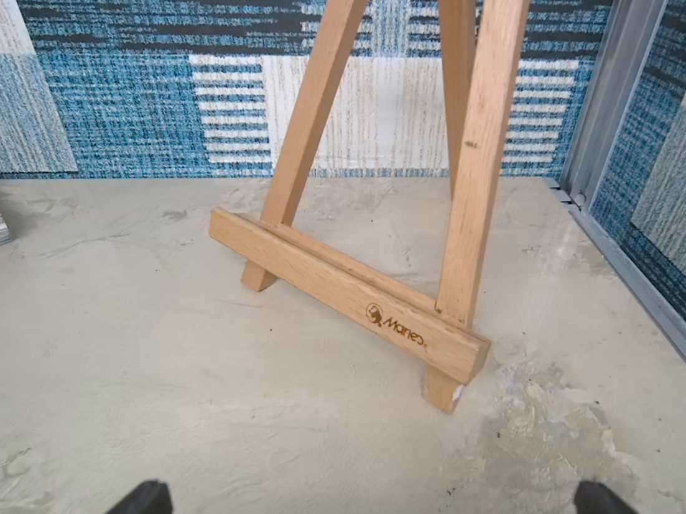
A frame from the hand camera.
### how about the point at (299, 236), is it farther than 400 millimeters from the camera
No

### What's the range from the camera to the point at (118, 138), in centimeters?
47.3 centimeters

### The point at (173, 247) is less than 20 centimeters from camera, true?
No

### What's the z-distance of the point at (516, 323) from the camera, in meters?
0.285 meters

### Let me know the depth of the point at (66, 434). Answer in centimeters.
23.1 centimeters

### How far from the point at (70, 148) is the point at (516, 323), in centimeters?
48.1 centimeters

